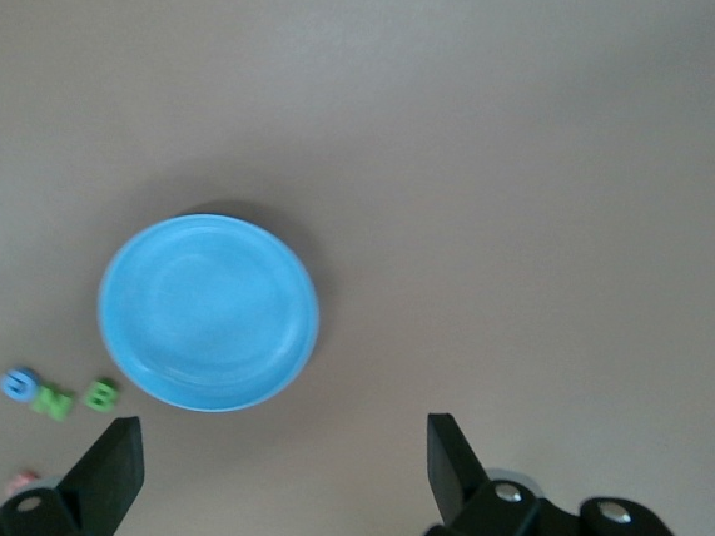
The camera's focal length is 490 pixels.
Does the end effector need a leftward or rightward shift to align with the blue plate at pixel 210,311? Tell me briefly.
Answer:
Confirmed: left.
how far is the blue plate at pixel 210,311 in front of gripper along the direction its pointing
(in mm) Tell me briefly.
Answer:
Close to 302 mm.
